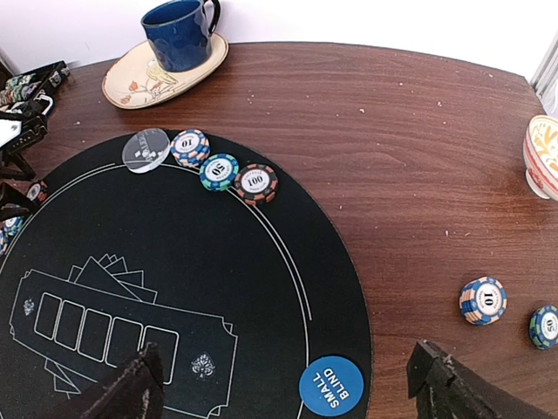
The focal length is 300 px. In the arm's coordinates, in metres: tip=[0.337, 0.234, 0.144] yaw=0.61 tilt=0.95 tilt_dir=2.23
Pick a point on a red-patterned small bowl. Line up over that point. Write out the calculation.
Red-patterned small bowl: pixel (534, 153)
Spot straight below the gripper: (300, 365)
Offset right in the picture ~ 0.256 m
Offset up in the picture ~ 0.162 m
Picture right, in the arm's axes = (cos(yaw), sin(yaw)) = (cos(0.61), sin(0.61)) = (0.820, 0.573)
Picture up, in the arm's axes = (-sin(yaw), cos(yaw)) = (-0.573, 0.820)
Move = offset right * picture right + offset up * picture up = 0.256 * (0.820, 0.573) + 0.162 * (-0.573, 0.820) = (0.117, 0.280) m
New position = tip + move = (0.337, 0.234) + (0.117, 0.280) = (0.454, 0.514) m
Distance to move = sqrt(0.117**2 + 0.280**2) = 0.303 m
Lined up before the move (within 0.02 m)? 0.303 >= 0.02, so no
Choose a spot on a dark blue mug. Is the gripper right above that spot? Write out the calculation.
Dark blue mug: pixel (179, 30)
Spot straight below the gripper: (300, 365)
Offset right in the picture ~ -0.134 m
Offset up in the picture ~ 0.356 m
Picture right, in the arm's axes = (cos(yaw), sin(yaw)) = (cos(0.61), sin(0.61)) = (0.820, 0.573)
Picture up, in the arm's axes = (-sin(yaw), cos(yaw)) = (-0.573, 0.820)
Move = offset right * picture right + offset up * picture up = -0.134 * (0.820, 0.573) + 0.356 * (-0.573, 0.820) = (-0.314, 0.215) m
New position = tip + move = (0.337, 0.234) + (-0.314, 0.215) = (0.023, 0.449) m
Distance to move = sqrt((-0.314)**2 + 0.215**2) = 0.381 m
Lined up (within 0.02 m)? 0.381 >= 0.02, so no
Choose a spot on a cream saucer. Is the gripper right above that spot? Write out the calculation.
Cream saucer: pixel (136, 83)
Spot straight below the gripper: (300, 365)
Offset right in the picture ~ -0.229 m
Offset up in the picture ~ 0.358 m
Picture right, in the arm's axes = (cos(yaw), sin(yaw)) = (cos(0.61), sin(0.61)) = (0.820, 0.573)
Picture up, in the arm's axes = (-sin(yaw), cos(yaw)) = (-0.573, 0.820)
Move = offset right * picture right + offset up * picture up = -0.229 * (0.820, 0.573) + 0.358 * (-0.573, 0.820) = (-0.393, 0.162) m
New position = tip + move = (0.337, 0.234) + (-0.393, 0.162) = (-0.056, 0.396) m
Distance to move = sqrt((-0.393)**2 + 0.162**2) = 0.425 m
Lined up (within 0.02 m)? 0.425 >= 0.02, so no
